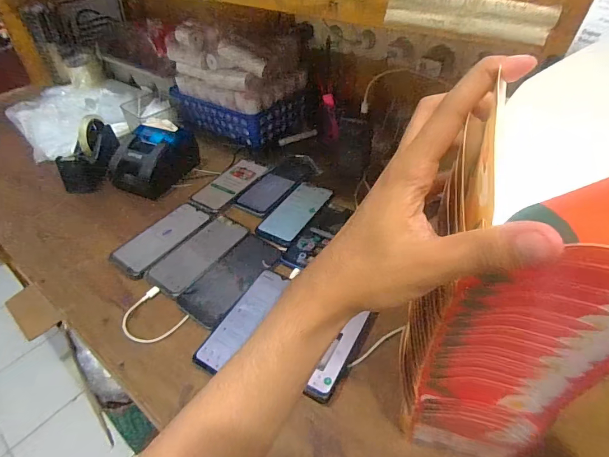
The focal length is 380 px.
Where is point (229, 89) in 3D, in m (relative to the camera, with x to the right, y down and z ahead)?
(-0.163, -0.301, 0.806)

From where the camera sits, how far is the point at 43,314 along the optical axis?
3.253ft

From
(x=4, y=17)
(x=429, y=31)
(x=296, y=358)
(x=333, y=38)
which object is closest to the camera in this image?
(x=296, y=358)

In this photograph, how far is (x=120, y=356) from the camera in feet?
1.624

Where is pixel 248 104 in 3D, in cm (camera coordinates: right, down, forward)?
(-11.9, -26.2, 78.8)

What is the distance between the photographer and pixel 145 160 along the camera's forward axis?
73.2 centimetres

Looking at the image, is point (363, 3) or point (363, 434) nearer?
point (363, 3)

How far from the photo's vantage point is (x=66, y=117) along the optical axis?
923 millimetres

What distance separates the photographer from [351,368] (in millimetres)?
482

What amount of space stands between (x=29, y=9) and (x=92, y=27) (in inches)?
6.29

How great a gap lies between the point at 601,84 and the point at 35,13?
137.1cm

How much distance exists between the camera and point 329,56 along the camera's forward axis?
892 millimetres

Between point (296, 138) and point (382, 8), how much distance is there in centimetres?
47.8

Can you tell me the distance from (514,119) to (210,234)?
1.662ft

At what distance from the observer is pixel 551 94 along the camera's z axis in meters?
0.225

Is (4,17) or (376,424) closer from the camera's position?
(376,424)

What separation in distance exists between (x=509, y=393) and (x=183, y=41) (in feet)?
2.830

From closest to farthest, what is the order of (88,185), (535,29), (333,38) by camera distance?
1. (535,29)
2. (88,185)
3. (333,38)

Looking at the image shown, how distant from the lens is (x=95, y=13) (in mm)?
1140

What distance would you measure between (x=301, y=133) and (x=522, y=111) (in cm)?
67.2

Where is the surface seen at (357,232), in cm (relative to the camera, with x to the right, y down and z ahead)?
(3.1, 0.2, 23.0)

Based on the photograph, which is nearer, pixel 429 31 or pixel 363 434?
pixel 429 31

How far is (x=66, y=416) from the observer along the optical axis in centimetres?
129.7
